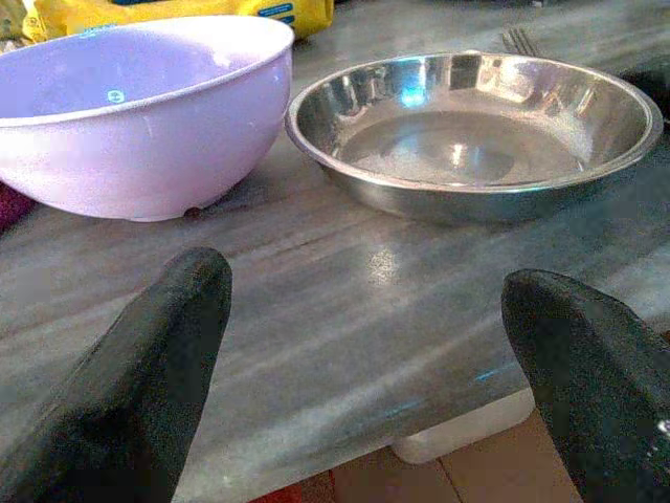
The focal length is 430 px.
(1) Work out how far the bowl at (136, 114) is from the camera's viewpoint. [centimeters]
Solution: 13.2 cm.
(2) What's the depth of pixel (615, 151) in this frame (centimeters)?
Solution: 18.0 cm.
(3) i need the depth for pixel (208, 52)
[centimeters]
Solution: 22.9 cm.
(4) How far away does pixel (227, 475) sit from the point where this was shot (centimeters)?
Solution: 11.1 cm.
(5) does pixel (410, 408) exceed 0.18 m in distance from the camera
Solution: No.
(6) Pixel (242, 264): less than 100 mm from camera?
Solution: No.
